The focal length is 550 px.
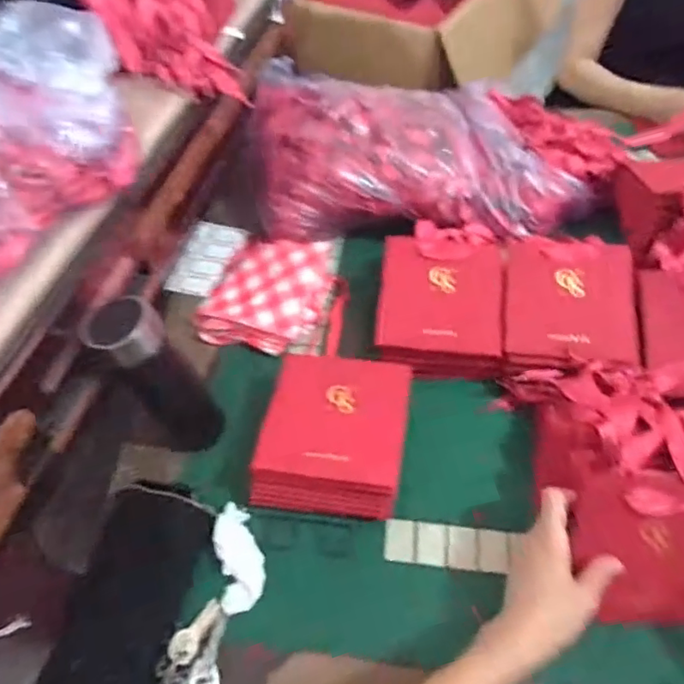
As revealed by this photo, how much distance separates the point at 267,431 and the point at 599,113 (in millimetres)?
937

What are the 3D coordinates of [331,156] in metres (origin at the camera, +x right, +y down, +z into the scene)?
(-0.013, -0.252, 0.712)

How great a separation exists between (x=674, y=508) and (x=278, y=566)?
37.9 cm

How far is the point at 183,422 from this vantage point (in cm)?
64.1

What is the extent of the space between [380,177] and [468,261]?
175 millimetres

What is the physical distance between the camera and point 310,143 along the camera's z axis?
2.347ft

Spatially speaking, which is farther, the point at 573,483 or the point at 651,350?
the point at 651,350

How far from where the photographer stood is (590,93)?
1020mm

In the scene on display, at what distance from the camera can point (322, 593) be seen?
57.8 cm

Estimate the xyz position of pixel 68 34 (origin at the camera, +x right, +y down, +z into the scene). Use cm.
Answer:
(-26.3, -29.8, 51.6)

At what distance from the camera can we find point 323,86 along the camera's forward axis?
741 millimetres

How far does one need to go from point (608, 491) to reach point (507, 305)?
22.4cm

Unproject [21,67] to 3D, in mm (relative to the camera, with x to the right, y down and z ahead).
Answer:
(-285, -247, 483)

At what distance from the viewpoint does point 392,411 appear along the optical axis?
0.575m

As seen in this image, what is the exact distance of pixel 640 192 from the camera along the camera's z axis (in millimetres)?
684

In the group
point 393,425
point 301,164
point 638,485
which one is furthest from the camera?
point 301,164

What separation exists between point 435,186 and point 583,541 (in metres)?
0.448

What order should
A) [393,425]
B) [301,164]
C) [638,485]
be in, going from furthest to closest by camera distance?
[301,164]
[393,425]
[638,485]

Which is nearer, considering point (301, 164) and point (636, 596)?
point (636, 596)

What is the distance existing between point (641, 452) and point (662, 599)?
0.442 ft

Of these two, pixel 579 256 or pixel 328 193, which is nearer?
pixel 579 256

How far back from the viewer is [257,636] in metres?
0.577

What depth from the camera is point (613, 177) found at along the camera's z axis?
30.67 inches
